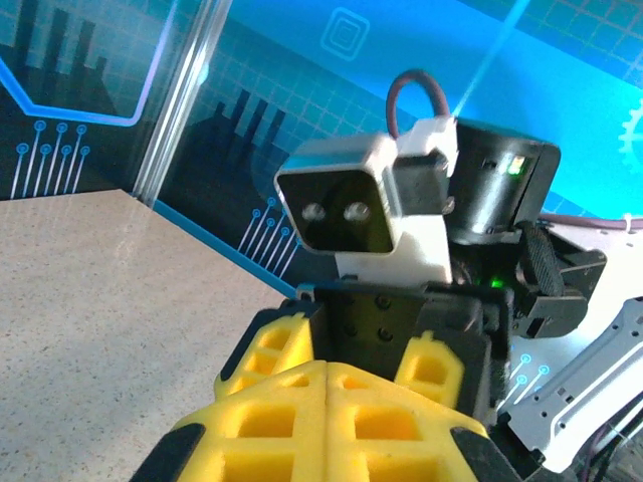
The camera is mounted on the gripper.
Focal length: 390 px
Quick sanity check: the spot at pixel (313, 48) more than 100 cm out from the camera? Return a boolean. false
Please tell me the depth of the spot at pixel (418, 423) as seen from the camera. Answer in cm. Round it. 7 cm
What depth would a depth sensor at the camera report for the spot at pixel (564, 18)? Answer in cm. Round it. 61 cm
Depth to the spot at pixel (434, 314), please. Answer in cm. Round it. 14 cm
